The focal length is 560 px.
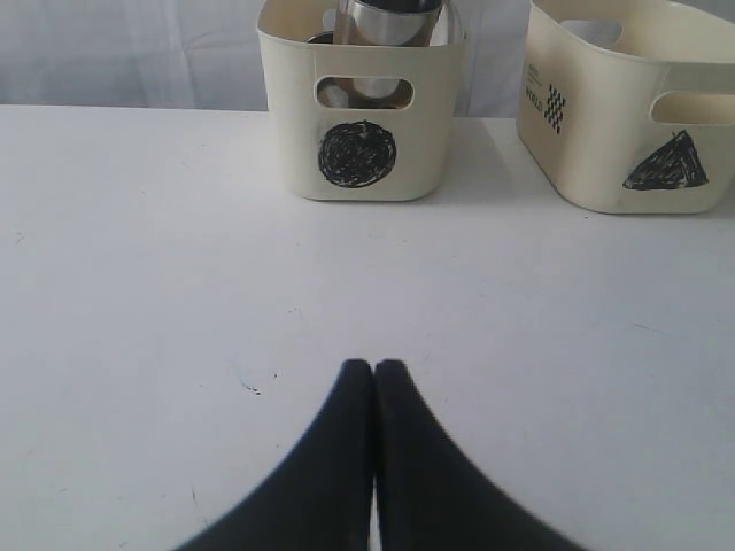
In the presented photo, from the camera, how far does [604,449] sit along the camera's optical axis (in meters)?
0.306

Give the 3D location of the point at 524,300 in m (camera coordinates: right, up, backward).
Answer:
(0.115, -0.036, -0.411)

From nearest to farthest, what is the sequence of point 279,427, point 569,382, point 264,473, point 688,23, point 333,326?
point 264,473 < point 279,427 < point 569,382 < point 333,326 < point 688,23

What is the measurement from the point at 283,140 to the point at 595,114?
0.260 metres

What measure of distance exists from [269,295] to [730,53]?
45.1 centimetres

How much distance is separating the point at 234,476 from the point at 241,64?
23.08 inches

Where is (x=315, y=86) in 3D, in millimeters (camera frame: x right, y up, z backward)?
(-39, 128, -442)

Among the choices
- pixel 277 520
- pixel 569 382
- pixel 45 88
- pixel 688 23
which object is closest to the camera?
pixel 277 520

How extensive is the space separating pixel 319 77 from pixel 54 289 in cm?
24.6

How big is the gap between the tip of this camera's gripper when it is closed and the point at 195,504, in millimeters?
194

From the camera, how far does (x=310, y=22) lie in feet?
2.090

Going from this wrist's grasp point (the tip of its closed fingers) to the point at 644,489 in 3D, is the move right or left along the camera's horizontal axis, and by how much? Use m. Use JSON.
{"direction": "right", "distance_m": 0.139}

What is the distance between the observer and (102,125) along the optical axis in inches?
25.29

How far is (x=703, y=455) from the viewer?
306 mm

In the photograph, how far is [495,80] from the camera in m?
0.761

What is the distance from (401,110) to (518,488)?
0.960 feet

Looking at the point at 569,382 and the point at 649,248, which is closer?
the point at 569,382

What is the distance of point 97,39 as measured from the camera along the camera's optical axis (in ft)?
2.367

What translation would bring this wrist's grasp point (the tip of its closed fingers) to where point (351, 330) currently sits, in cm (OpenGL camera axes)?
(-1.1, -2.1, -25.6)

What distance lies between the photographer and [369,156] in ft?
1.580

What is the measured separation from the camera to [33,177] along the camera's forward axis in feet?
1.768

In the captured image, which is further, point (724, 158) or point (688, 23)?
point (688, 23)

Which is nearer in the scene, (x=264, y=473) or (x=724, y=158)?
(x=264, y=473)

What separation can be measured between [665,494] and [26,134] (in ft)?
2.164

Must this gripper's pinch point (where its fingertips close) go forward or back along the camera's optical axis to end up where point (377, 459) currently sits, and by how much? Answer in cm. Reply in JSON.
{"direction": "back", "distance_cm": 2.5}

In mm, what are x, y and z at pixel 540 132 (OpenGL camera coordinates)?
(177, 119, -573)

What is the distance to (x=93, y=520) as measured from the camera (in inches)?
10.36
